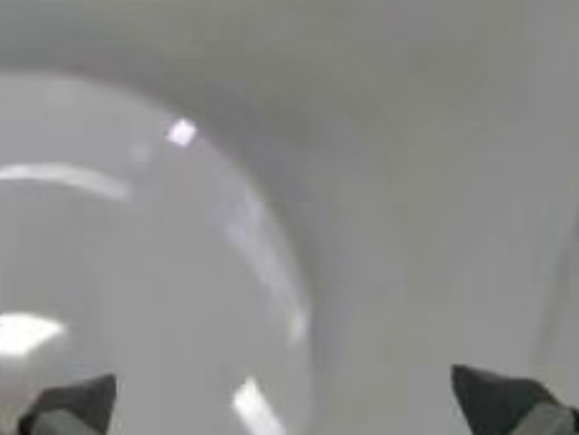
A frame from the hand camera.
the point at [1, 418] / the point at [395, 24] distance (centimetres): 32
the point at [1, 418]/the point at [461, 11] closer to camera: point at [1, 418]
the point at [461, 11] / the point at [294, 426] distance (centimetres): 28
